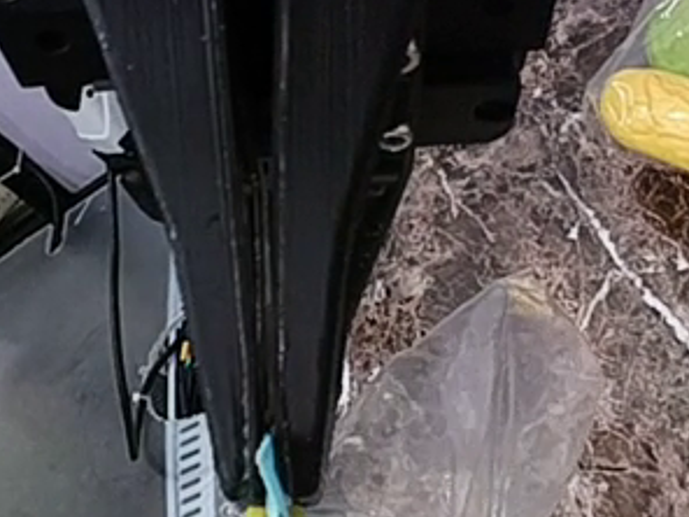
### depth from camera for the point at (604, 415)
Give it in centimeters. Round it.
It's 38 centimeters away.

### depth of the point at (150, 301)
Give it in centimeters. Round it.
64 centimeters.

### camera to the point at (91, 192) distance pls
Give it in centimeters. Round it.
Approximately 81 centimeters.

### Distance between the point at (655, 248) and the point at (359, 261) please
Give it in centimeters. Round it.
Close to 33 centimeters.

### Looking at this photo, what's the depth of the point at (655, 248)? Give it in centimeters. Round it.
41 centimeters, roughly.

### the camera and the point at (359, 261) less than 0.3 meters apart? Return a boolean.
true

